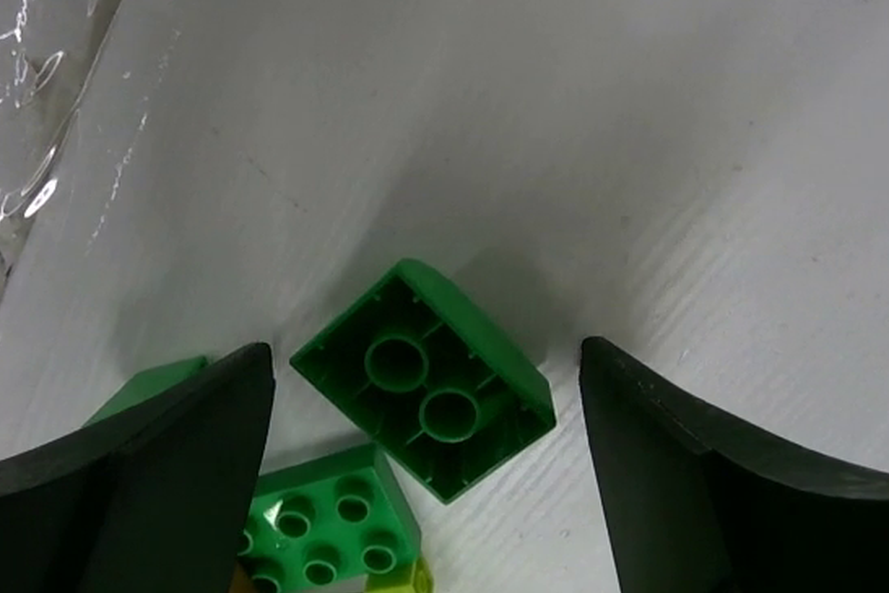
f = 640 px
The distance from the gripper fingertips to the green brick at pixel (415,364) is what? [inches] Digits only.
0.6
